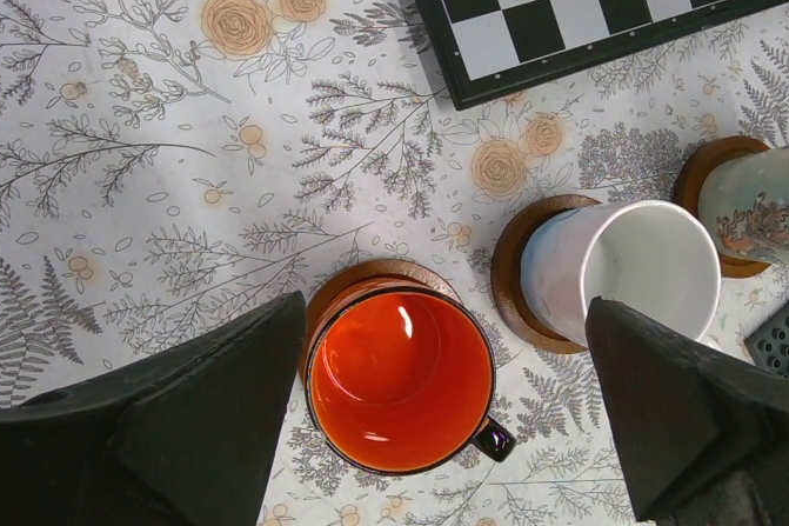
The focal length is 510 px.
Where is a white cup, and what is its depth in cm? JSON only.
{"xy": [627, 252], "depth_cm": 33.9}
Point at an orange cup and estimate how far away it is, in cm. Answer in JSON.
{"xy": [399, 367], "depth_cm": 31.3}
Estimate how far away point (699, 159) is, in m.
0.376
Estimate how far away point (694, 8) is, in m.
0.358
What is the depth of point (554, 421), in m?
0.358
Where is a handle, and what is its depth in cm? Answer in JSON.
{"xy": [495, 443], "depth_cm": 25.9}
